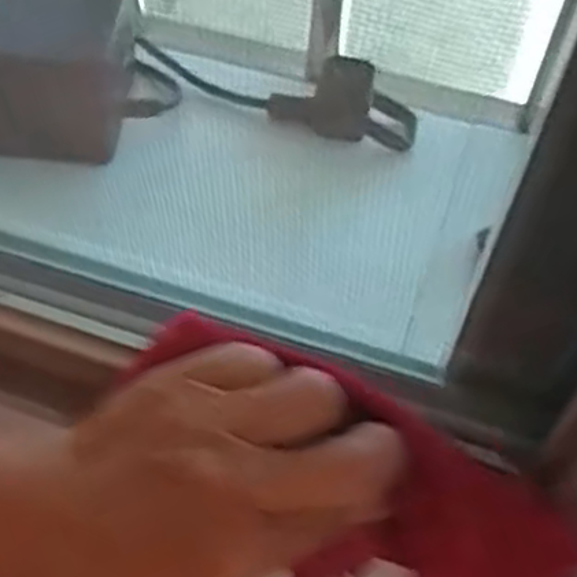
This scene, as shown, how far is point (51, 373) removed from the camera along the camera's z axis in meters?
0.338

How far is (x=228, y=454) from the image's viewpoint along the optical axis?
0.839 feet

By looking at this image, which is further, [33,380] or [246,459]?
[33,380]

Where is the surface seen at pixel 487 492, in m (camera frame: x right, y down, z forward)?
(0.062, 0.065, 0.287)

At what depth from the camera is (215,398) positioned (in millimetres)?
268

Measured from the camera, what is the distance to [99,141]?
0.484 metres

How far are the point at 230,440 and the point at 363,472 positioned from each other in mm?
41

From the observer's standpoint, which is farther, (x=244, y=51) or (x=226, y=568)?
(x=244, y=51)

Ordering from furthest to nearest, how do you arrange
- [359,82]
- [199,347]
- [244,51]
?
[244,51]
[359,82]
[199,347]

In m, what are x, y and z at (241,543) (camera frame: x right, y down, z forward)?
(-0.013, 0.072, 0.251)

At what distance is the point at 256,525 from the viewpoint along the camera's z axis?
25.1 cm

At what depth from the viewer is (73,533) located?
266 mm

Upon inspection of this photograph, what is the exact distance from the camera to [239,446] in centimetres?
25.7

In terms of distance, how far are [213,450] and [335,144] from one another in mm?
298

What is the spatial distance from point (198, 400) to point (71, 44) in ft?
0.828

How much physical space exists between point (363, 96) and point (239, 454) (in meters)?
0.301

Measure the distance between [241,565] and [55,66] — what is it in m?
0.295

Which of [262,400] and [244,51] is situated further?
[244,51]

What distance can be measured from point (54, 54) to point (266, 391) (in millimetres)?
258

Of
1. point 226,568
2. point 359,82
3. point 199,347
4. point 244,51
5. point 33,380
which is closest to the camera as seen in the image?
point 226,568

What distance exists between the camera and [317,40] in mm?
528

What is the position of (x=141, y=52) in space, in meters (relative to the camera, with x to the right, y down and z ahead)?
(-0.086, -0.138, 0.534)

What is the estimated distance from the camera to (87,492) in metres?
0.266
